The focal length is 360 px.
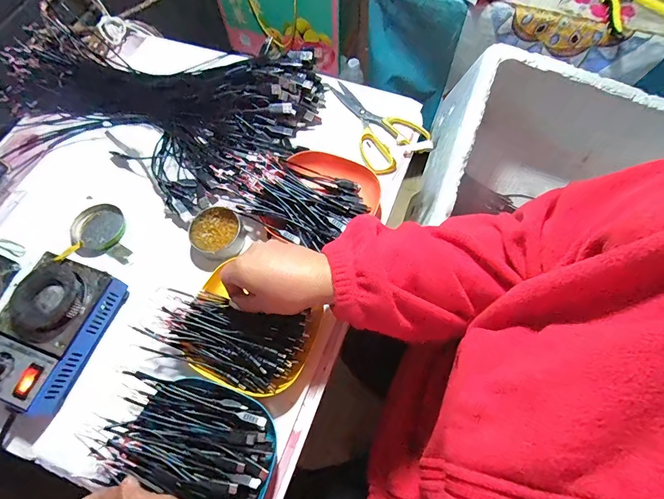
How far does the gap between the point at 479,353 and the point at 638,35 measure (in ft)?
2.06

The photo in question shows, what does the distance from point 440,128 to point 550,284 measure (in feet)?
1.73

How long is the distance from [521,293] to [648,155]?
0.57 m

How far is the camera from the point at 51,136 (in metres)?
0.55

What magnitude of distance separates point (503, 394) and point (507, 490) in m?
0.06

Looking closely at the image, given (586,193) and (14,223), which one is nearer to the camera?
(586,193)

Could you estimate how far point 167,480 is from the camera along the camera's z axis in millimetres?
324

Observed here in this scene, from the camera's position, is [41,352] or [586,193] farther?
[41,352]

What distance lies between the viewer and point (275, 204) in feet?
1.42

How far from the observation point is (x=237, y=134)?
19.34 inches

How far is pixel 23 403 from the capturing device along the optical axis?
350 millimetres

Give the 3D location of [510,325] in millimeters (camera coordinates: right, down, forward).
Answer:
(140, 59, 280)

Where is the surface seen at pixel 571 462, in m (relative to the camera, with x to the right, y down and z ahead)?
(0.129, 0.115, 0.192)

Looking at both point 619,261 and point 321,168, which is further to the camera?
point 321,168

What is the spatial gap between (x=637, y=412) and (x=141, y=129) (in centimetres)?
61.0

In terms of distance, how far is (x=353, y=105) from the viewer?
542mm

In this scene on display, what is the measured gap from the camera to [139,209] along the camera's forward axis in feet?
1.59

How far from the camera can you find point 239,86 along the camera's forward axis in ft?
1.65

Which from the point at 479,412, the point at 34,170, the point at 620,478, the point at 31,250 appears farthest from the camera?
the point at 34,170

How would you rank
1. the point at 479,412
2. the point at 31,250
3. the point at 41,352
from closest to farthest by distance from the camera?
the point at 479,412
the point at 41,352
the point at 31,250

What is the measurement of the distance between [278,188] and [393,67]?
1.627 feet

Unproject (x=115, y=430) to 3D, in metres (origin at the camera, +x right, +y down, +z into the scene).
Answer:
(-0.204, 0.171, 0.337)

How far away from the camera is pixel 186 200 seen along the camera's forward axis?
478mm
